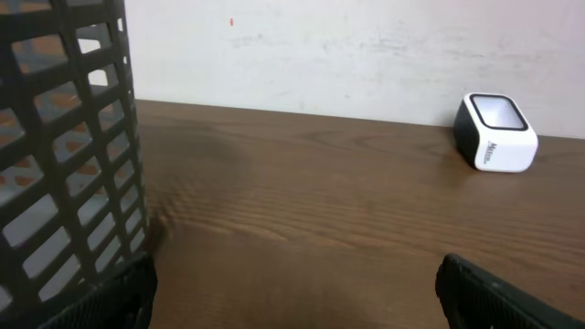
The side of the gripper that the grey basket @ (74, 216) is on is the left.
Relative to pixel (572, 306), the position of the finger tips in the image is higher.
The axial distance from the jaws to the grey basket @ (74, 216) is 6.1 cm.
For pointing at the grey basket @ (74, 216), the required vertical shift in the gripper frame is down.
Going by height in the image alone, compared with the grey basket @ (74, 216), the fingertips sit lower.
